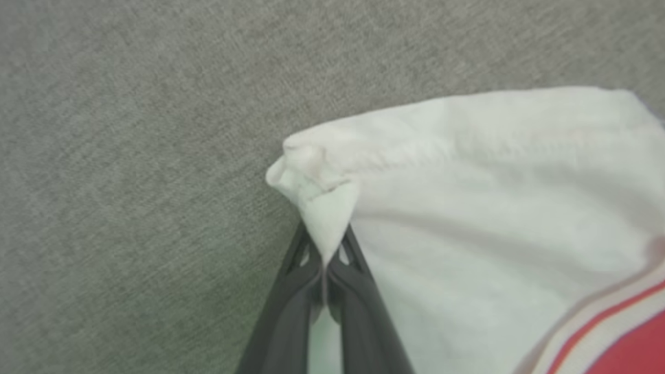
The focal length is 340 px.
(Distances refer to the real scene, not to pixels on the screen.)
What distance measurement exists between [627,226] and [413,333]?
0.070m

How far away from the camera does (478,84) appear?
0.333ft

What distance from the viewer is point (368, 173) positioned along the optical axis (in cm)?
9.7

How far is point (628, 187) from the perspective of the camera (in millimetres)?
100

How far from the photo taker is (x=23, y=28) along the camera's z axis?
0.325ft

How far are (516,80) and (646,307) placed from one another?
7.9 cm

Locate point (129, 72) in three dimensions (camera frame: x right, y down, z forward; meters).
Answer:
(-0.061, -0.035, 0.098)

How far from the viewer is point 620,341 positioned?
0.341ft

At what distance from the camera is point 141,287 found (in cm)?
9.8

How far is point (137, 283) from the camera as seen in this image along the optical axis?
0.098 metres

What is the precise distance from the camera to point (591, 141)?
0.098m

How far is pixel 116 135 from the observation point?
9.8cm

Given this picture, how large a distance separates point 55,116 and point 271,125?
6.8cm

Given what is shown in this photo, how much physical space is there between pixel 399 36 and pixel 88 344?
0.135m

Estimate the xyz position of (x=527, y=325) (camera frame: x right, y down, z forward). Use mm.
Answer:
(59, 42, 101)

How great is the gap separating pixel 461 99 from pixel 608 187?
4.9cm

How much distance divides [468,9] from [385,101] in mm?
36

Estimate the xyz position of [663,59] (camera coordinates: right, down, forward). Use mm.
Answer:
(102, -39, 105)
